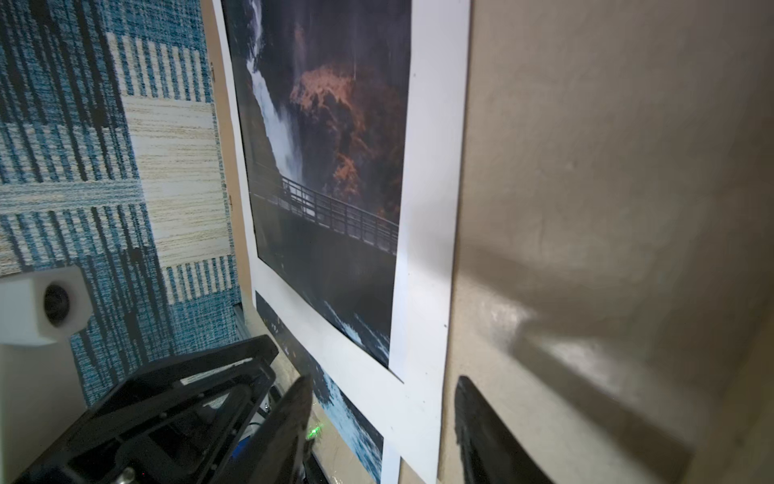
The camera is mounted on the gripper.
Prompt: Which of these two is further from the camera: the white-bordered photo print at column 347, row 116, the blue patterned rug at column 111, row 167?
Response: My answer is the blue patterned rug.

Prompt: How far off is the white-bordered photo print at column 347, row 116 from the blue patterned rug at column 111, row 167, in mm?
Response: ~455 mm

